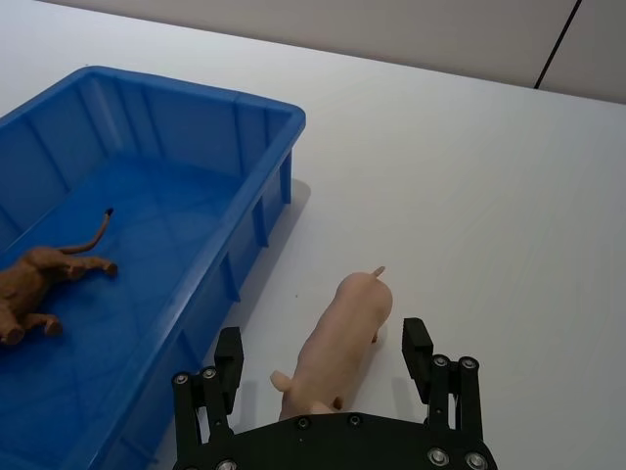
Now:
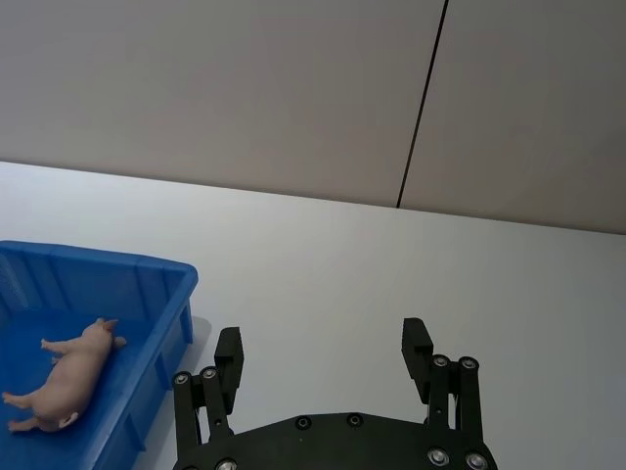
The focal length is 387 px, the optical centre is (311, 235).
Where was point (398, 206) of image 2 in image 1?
[537, 86]
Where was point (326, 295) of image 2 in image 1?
[444, 174]
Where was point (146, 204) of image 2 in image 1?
[240, 61]
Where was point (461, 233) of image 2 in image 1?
[624, 124]
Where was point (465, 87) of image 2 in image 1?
out of view
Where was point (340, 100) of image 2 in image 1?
out of view
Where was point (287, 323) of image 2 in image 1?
[397, 198]
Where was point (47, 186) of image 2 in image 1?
[139, 37]
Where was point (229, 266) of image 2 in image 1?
[331, 132]
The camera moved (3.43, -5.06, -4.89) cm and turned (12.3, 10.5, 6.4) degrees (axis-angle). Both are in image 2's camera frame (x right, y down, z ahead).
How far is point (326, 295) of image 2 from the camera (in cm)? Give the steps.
Match in image 1: (444, 174)
Lens distortion: small
Corrected for the turn = (444, 174) rotated by (-12.3, -10.5, -6.4) degrees = (365, 249)
Disparity in y = 249 - 295 = -46 px
Pixels from centre = 249 - 235 = 14 px
Depth = (focal length * move down - pixels from centre * move ahead) / disparity = (387 * (-5.06) - 14 * (-4.89)) / (-46) = (-1958.22 - (-68.46)) / (-46) = -1889.76 / (-46) = 41.1 cm
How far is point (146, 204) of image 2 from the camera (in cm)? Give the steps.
Match in image 1: (240, 61)
Lens distortion: small
Corrected for the turn = (240, 61) rotated by (-12.3, -10.5, -6.4) degrees = (156, 159)
Disparity in y = 159 - 204 = -45 px
Pixels from centre = 159 - 235 = -76 px
Depth = (focal length * move down - pixels from centre * move ahead) / disparity = (387 * (-5.06) - (-76) * (-4.89)) / (-45) = (-1958.22 - 371.64) / (-45) = -2329.86 / (-45) = 51.8 cm
